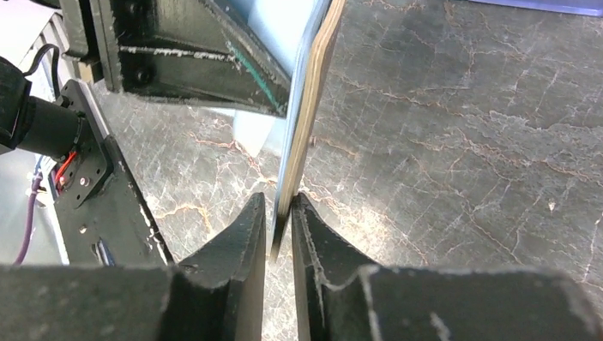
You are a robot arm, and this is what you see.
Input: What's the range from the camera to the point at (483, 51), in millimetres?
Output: Estimated at 233 mm.
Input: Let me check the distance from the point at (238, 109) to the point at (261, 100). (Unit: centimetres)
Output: The distance is about 1.2 cm.
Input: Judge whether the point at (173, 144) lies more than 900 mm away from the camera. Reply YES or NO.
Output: NO
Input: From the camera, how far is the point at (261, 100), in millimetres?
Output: 161 mm or so.
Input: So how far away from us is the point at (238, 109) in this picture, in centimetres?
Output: Looks like 16.6 cm.
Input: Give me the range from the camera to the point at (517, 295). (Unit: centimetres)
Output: Estimated at 3.4 cm.
